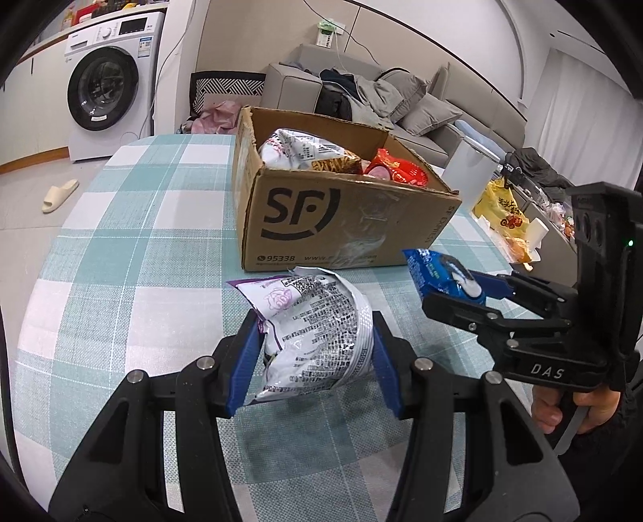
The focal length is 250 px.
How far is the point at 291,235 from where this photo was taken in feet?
0.630

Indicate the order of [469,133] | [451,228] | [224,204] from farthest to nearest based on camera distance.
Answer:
[469,133]
[451,228]
[224,204]

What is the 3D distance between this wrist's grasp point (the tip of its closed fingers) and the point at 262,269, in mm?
99

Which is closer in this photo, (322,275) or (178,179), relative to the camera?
(322,275)

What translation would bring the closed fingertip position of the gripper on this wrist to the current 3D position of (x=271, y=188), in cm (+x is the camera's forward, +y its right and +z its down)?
(2.3, -2.7, -7.5)

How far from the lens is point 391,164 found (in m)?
0.209

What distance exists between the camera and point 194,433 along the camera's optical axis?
0.045m

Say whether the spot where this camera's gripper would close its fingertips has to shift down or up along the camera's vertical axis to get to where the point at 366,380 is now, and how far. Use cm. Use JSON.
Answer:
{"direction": "down", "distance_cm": 6.5}

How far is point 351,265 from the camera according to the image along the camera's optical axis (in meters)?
0.246

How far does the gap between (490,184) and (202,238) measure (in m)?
0.935

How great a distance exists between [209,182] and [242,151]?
0.114 metres

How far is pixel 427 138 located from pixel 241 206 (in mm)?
1773

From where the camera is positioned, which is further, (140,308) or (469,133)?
(469,133)

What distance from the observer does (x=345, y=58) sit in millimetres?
1346

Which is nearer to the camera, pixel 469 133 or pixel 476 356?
pixel 476 356

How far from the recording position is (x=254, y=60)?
132.0 cm

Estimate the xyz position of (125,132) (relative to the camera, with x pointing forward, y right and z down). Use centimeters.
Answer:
(94.5, -104.4, -65.9)

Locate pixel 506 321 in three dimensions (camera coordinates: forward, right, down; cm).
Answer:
(10.7, 11.2, 4.0)

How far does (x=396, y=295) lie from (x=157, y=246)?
0.806 ft

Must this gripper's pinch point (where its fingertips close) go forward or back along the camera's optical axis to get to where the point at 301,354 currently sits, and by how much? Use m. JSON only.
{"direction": "back", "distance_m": 0.029}

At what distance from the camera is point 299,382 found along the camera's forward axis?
0.094 m

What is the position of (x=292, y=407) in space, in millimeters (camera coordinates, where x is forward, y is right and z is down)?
(144, -15, 107)

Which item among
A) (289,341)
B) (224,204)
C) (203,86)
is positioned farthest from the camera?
(203,86)

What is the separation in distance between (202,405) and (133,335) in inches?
5.45

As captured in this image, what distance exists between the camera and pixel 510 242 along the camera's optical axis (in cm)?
65.5

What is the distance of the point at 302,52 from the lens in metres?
1.274

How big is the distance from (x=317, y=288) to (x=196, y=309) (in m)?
0.114
